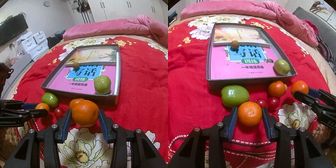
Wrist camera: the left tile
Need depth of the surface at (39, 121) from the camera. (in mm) 179 millimetres
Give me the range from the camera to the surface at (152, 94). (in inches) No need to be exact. 5 inches
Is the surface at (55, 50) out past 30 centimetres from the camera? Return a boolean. true
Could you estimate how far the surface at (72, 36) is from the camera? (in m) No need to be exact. 0.73 metres
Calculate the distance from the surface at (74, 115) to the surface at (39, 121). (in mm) 149 millimetres
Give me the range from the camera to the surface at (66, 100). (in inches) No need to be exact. 8 inches
